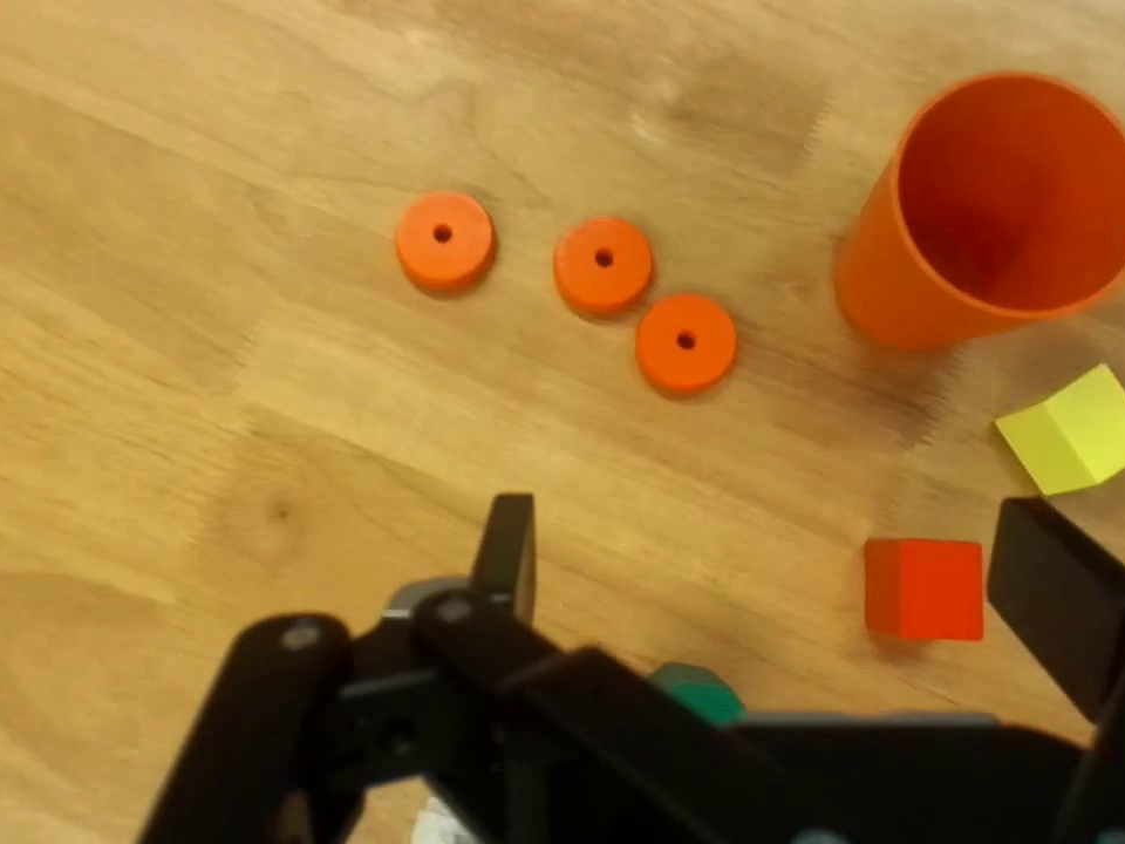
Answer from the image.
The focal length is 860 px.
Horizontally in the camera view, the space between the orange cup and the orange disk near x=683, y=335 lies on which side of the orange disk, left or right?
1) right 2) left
1
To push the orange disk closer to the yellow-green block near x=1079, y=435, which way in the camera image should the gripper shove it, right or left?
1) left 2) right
2
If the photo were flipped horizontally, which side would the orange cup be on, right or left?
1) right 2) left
2
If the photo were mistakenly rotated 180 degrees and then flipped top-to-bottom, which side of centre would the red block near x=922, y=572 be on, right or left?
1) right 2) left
2
